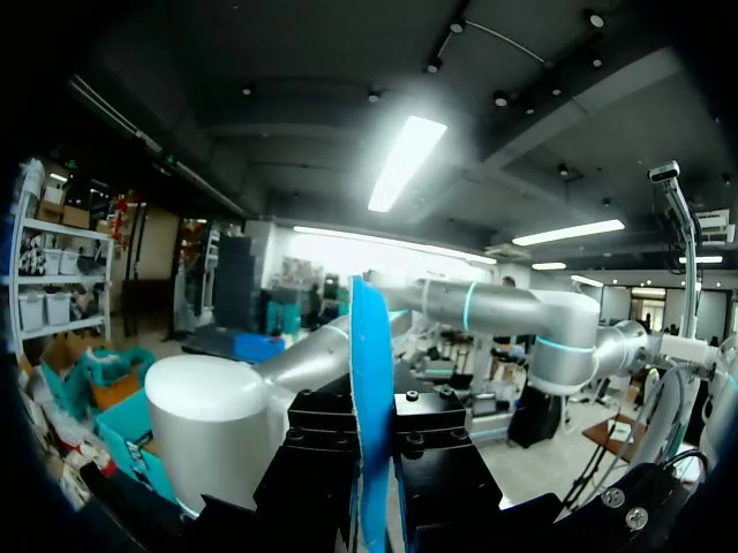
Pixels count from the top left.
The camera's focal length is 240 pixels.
Operator: Based on this photo, what's the distance between the spot at pixel (492, 459) and the spot at pixel (179, 301)?
(a) 3.11 m (b) 4.58 m
Robot: (b) 4.58 m
Operator: Based on this photo, what's the distance between the spot at pixel (363, 75) and the spot at pixel (188, 146)?
(a) 6.93 m (b) 3.36 m (c) 2.34 m (d) 4.82 m
Robot: (c) 2.34 m
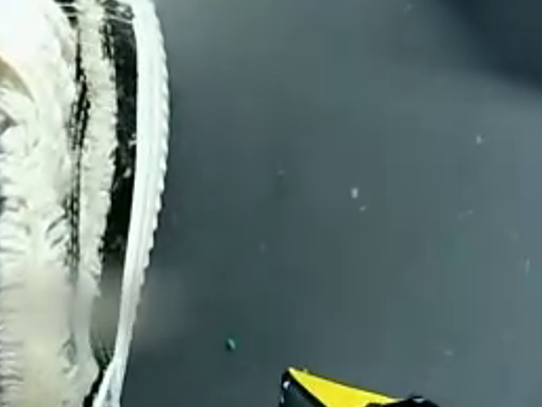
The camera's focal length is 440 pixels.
Operator: Based on this photo, what's the distance between the spot at pixel (305, 80) and the spot at pixel (232, 68)?
(a) 0.01 m (b) 0.03 m
Robot: (b) 0.03 m
Operator: Based on this photo, what's the distance between the spot at pixel (343, 93) and the spot at pixel (251, 261)?
(a) 0.11 m (b) 0.08 m
Robot: (b) 0.08 m
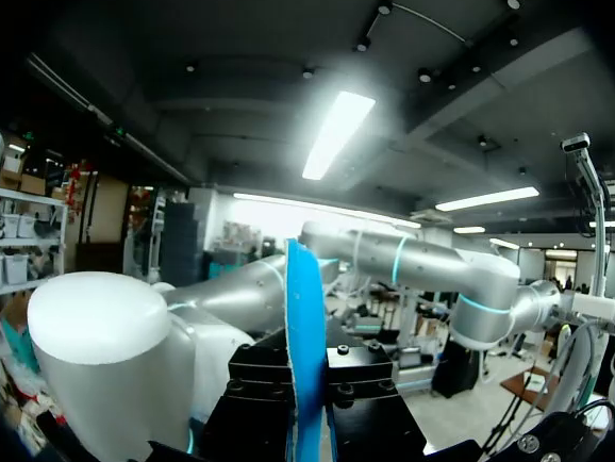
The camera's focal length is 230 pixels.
Operator: Based on this photo, what's the distance between the spot at pixel (442, 145) and the spot at pixel (131, 199)?
(a) 9.83 m (b) 3.14 m (c) 5.55 m (d) 1.77 m
Robot: (c) 5.55 m
Operator: Based on this photo, what's the distance between the spot at pixel (166, 164) and the spot at pixel (310, 58)?
(a) 5.65 m (b) 1.99 m (c) 3.35 m (d) 9.52 m
Robot: (c) 3.35 m
